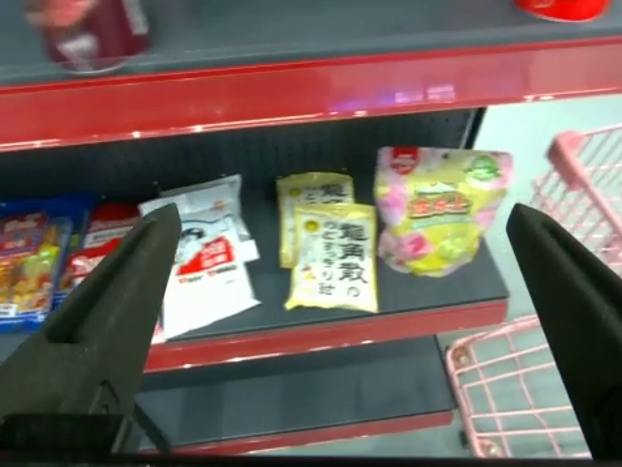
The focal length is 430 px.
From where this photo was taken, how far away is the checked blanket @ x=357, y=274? I can't find the checked blanket in this picture.
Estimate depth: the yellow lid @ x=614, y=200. I can't spot any yellow lid.
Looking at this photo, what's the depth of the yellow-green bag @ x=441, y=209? Roughly 23.3 in
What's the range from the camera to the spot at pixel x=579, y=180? Roughly 20.4 in
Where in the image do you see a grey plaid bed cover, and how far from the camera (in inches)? The camera can't see the grey plaid bed cover from here.
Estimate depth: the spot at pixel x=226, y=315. Roughly 24.6 in
